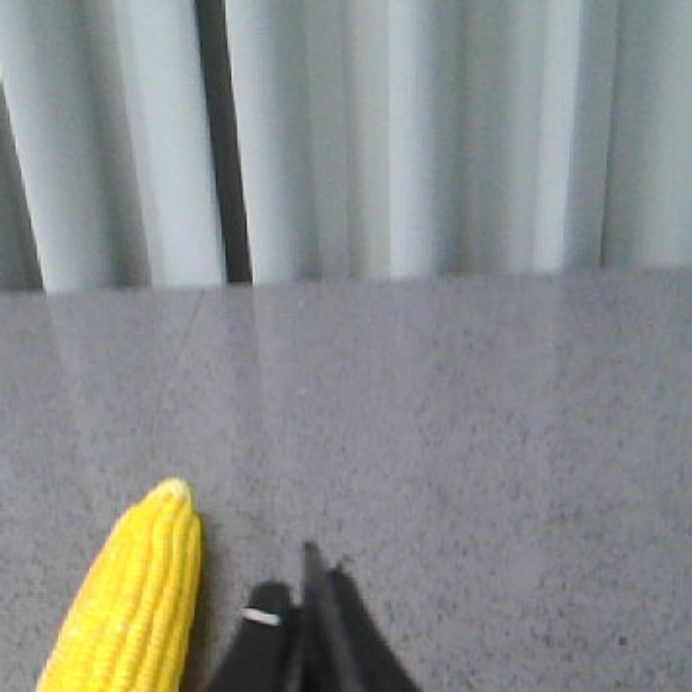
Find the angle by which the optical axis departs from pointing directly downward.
65°

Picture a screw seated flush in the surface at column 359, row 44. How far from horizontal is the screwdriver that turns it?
2°

